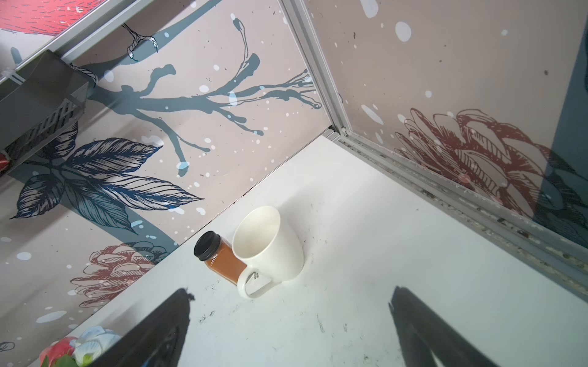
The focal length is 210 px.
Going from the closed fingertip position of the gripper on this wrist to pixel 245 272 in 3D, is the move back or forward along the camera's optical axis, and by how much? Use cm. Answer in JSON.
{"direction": "forward", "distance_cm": 17.4}

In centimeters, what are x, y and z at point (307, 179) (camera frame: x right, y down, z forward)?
(3.4, -0.5, 48.1)

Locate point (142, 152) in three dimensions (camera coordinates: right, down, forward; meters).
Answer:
(-0.354, -0.064, 0.484)

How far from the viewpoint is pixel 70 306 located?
1.871 ft

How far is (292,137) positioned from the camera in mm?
590

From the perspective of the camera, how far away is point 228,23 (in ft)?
1.41

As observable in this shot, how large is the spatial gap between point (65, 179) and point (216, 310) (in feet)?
1.43

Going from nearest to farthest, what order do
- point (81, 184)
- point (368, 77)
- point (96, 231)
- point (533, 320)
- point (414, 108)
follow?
point (533, 320)
point (414, 108)
point (368, 77)
point (81, 184)
point (96, 231)

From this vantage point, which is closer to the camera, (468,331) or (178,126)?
(468,331)

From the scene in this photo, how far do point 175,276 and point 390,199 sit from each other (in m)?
0.50

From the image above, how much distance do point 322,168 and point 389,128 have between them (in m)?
0.16

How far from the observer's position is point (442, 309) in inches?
8.73

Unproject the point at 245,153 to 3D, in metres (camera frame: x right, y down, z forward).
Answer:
(-0.130, -0.071, 0.566)

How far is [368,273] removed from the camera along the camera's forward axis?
0.28 m

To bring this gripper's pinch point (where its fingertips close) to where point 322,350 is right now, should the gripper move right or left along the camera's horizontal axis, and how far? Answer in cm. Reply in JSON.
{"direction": "right", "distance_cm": 3.6}

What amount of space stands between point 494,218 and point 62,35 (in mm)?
702

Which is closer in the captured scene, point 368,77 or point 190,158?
point 368,77

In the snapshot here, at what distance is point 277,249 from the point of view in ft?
0.89

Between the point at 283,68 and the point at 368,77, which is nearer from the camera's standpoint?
the point at 368,77

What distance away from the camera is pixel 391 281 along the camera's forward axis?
26.2 centimetres

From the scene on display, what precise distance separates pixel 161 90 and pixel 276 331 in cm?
48.8

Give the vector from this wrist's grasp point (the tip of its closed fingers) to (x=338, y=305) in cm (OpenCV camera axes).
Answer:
(6.1, 10.5, 17.9)

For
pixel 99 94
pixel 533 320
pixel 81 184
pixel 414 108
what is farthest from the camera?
pixel 81 184

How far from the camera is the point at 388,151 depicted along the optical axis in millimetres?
475

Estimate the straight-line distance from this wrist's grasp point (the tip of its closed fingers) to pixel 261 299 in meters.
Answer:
0.28

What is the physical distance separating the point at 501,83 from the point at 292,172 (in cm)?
39.0

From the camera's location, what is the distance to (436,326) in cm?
7.0
